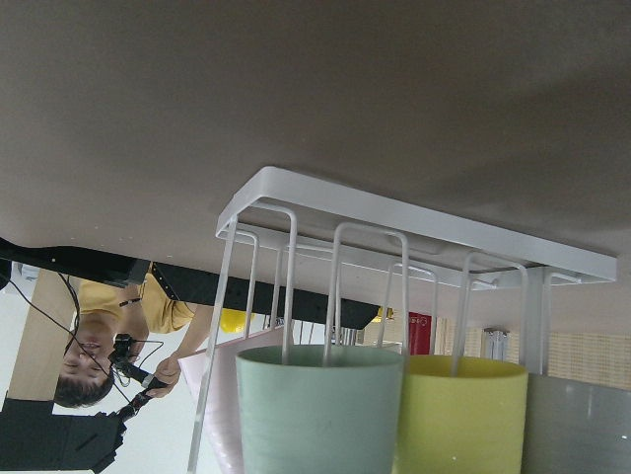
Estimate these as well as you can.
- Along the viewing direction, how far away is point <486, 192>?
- 20.2 centimeters
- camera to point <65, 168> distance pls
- 25.5 centimeters
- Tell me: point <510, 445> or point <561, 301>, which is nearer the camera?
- point <510, 445>
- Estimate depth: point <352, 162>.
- 19.1 centimeters
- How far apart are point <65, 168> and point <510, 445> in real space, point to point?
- 26.7 centimeters
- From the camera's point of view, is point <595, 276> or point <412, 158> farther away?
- point <595, 276>
